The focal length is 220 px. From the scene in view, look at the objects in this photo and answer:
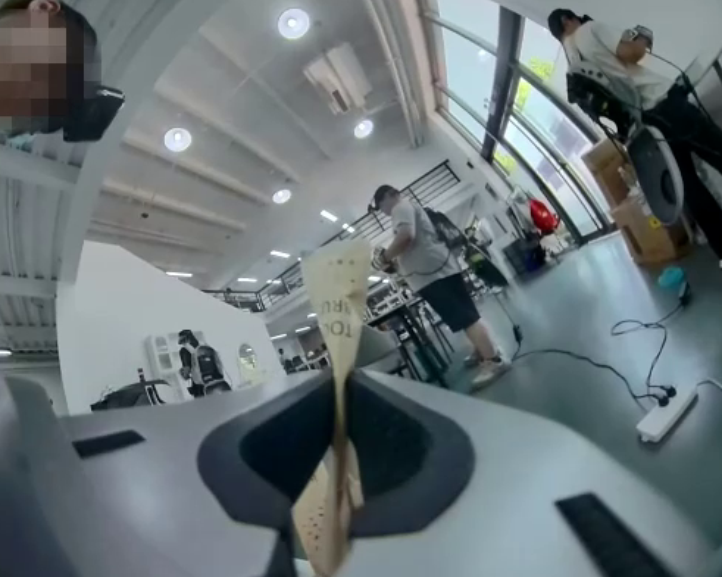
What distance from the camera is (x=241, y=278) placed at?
330.77 inches

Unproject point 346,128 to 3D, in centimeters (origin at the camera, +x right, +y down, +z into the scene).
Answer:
(-37.1, -461.1, 545.3)

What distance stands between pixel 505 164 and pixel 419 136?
2921 mm

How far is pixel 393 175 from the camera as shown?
6.140 meters

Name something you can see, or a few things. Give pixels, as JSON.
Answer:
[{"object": "tan toothbrush pack", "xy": [340, 311]}]

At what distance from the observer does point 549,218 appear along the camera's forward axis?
2.842 m

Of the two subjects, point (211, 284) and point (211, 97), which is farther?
point (211, 284)

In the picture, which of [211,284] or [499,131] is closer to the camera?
[499,131]

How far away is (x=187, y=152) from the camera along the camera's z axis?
158.33 inches

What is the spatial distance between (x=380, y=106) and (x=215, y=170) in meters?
4.811

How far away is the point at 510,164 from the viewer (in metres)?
3.479

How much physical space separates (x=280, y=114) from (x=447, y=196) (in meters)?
4.843

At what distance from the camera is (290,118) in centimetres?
455.3

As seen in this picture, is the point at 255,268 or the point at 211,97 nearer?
the point at 211,97

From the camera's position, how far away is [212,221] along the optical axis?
644.8 centimetres

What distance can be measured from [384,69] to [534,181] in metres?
4.100

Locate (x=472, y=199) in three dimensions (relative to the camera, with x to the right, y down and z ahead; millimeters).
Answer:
(3080, -2349, 5432)

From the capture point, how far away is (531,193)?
3.264 meters
